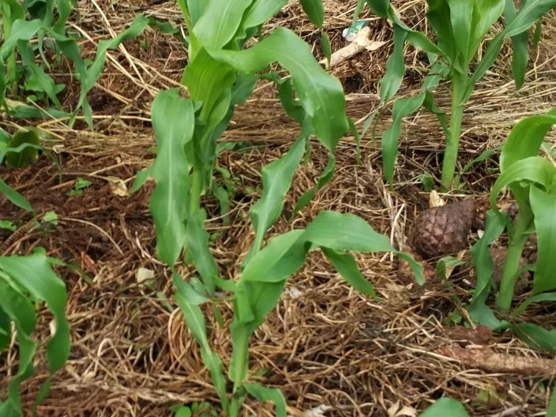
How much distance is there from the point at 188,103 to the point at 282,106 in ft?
1.27

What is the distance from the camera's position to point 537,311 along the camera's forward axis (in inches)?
87.4

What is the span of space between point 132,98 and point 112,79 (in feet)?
0.33

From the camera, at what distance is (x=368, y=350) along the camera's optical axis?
2067 millimetres

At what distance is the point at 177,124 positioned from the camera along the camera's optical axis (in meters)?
1.91

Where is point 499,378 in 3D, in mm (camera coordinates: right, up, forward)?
(401, -313, 2038)

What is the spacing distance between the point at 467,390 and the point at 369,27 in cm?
131

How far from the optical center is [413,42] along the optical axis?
8.07 ft

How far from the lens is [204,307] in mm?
2121

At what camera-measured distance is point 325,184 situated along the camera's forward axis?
2223 mm

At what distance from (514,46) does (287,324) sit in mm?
823

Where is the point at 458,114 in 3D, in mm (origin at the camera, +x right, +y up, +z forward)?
(384, 202, 2407)

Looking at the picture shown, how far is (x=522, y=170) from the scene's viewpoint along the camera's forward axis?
199 cm

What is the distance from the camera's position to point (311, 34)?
3.07 meters

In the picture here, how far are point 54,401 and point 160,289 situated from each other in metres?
0.37

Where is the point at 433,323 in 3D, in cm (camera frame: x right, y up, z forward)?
(30, -22, 214)

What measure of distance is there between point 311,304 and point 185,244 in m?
0.28

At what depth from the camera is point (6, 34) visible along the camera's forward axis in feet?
8.00
